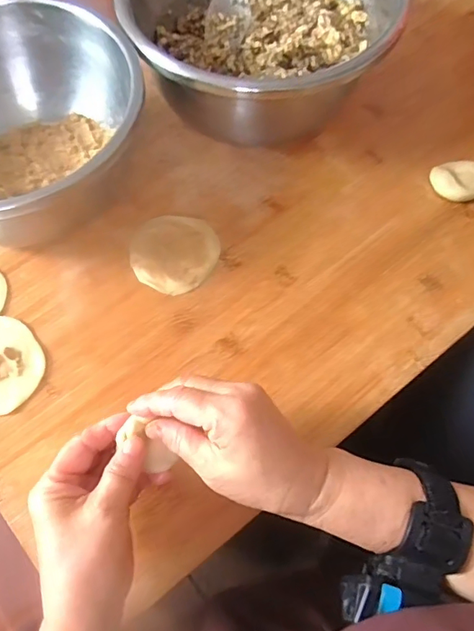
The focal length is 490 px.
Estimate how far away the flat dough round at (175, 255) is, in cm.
43.9
